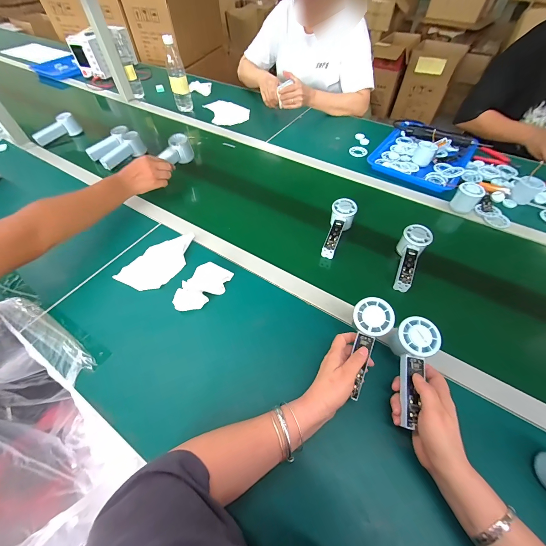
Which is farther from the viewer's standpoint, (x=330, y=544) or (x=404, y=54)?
(x=404, y=54)

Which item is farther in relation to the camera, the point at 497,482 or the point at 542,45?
the point at 542,45

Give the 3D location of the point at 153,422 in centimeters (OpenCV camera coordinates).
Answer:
(-18.4, 23.0, 39.3)

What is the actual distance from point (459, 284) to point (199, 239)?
697mm

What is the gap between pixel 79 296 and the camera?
52.2 centimetres

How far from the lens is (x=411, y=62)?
6.716 feet

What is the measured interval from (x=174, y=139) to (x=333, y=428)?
0.787 m

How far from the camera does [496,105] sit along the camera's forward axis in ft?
2.802

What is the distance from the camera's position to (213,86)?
3.852 feet

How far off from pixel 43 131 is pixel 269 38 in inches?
36.31

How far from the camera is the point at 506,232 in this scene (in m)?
0.665

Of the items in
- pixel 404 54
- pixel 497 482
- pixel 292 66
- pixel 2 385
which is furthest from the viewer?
pixel 404 54

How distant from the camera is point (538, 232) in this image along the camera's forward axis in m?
0.679

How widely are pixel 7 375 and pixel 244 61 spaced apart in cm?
128.1

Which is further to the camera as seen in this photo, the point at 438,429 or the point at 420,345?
the point at 420,345

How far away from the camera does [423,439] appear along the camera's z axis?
1.088ft

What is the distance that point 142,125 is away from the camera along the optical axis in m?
1.181

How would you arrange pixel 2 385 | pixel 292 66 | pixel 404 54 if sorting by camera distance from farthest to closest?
pixel 404 54 → pixel 292 66 → pixel 2 385

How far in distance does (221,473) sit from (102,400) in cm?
23.5

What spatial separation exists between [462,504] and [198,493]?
0.993 feet

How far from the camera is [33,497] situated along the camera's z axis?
1.945ft

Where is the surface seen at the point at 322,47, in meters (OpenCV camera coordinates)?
(0.186, -0.841, 0.952)

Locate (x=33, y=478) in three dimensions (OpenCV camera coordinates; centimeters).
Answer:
(-56.7, 48.7, 60.3)
